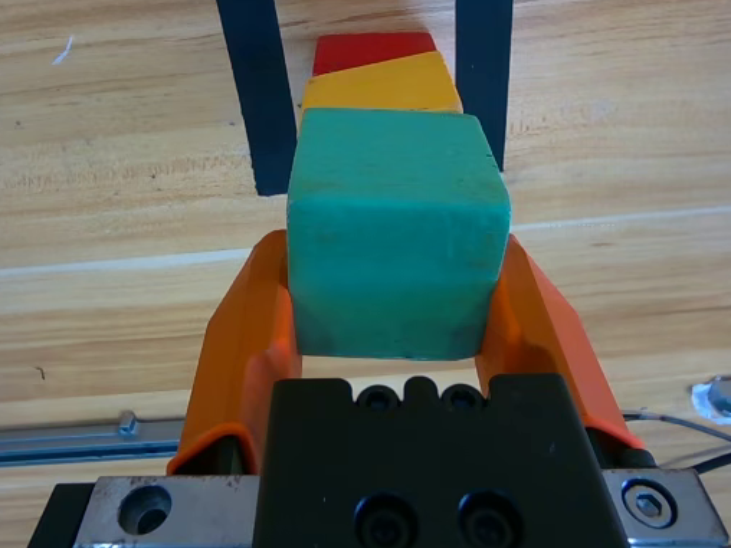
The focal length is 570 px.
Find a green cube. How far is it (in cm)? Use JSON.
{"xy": [394, 233], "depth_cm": 10.2}
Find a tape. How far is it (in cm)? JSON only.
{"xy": [249, 82], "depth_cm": 21.1}
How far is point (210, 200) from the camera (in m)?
0.24
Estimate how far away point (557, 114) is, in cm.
21.8
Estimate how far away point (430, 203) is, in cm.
9.9
